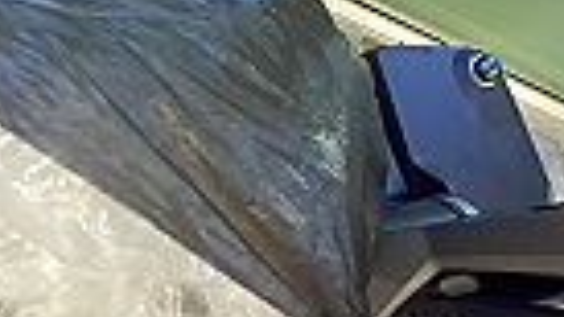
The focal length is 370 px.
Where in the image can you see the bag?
(253, 146)

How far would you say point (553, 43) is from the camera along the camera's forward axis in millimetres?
1004

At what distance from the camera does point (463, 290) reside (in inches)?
9.55

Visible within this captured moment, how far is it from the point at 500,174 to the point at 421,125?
0.142m

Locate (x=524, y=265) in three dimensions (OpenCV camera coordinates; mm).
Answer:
(112, 50, 179)

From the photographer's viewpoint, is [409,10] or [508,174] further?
[409,10]

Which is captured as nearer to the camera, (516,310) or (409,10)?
(516,310)

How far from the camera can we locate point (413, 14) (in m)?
0.959

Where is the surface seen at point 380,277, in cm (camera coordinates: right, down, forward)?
(7.4, 9.0, 28.5)

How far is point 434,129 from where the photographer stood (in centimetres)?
55.5

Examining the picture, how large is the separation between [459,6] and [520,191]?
55.7 centimetres

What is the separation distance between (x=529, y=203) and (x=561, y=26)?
0.628 m

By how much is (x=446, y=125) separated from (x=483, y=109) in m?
0.076

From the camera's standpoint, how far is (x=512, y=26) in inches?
38.59

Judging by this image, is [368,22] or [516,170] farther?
[368,22]

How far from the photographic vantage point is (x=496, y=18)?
0.962 meters

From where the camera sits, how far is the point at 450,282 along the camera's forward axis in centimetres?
24.3

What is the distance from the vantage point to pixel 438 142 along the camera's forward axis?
0.552 metres
